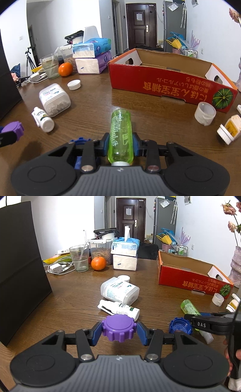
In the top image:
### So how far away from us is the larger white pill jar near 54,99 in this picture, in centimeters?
About 20.8 centimeters

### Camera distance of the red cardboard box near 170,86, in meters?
About 0.223 meters

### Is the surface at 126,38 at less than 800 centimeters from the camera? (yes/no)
Yes

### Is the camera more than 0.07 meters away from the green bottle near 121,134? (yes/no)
Yes

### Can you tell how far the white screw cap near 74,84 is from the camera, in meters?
About 0.302 meters

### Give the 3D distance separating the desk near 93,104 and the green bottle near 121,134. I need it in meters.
About 0.142 meters

